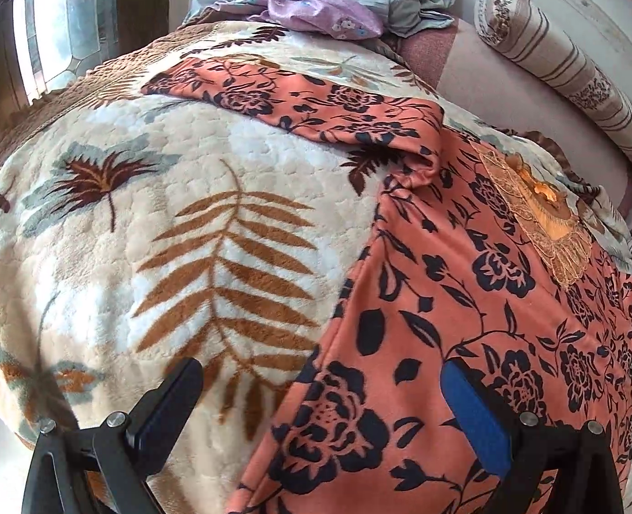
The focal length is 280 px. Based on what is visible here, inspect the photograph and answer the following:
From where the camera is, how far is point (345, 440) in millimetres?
113

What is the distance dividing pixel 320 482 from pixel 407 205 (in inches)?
7.69

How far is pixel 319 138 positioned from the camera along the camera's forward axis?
24.4 cm

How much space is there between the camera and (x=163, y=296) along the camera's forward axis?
13.3cm

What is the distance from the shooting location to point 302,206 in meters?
0.198

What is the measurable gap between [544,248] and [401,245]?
0.226 m

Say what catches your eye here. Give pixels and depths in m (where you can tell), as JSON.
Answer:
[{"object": "striped bolster", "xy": [581, 79]}, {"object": "window", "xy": [61, 28]}, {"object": "pink sheet", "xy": [512, 97], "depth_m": 0.418}, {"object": "cream leaf-pattern blanket", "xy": [175, 220], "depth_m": 0.162}, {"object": "gold lace collar", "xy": [539, 220]}]

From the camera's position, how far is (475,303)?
180mm

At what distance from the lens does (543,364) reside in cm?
15.8

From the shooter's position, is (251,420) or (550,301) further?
(550,301)

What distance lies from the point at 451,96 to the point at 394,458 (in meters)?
0.627

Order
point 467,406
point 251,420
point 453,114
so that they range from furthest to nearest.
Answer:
point 453,114
point 251,420
point 467,406

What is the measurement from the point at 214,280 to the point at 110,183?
0.431 ft

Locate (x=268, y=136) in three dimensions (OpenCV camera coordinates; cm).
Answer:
(-4.4, -11.2, 24.1)

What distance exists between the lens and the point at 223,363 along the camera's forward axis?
0.124m

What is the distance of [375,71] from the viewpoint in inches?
16.80

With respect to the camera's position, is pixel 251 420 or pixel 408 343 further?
pixel 408 343

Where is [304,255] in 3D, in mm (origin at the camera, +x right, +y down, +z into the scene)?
(-7, -1, 173)
